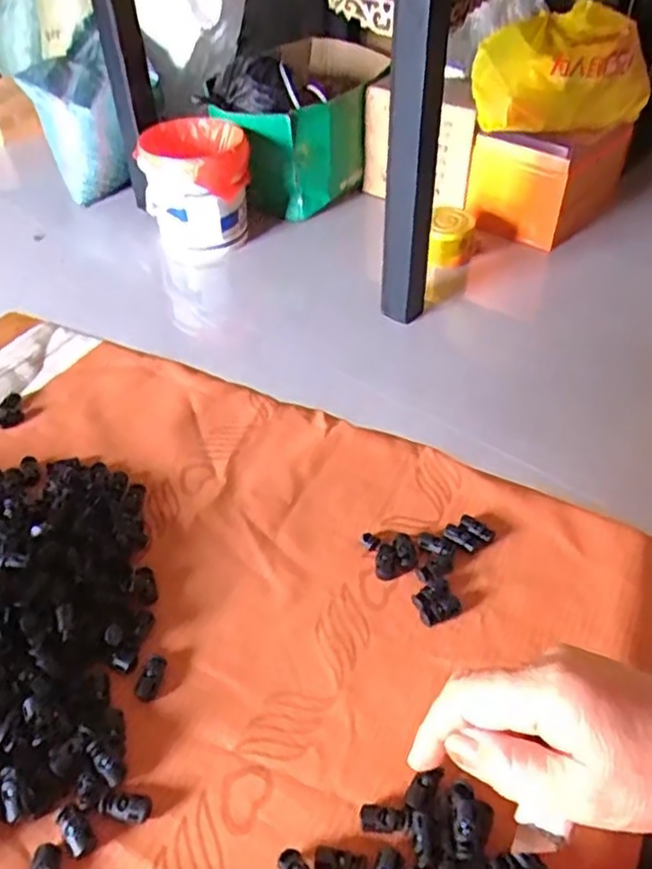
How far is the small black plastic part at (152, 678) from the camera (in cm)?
44.3
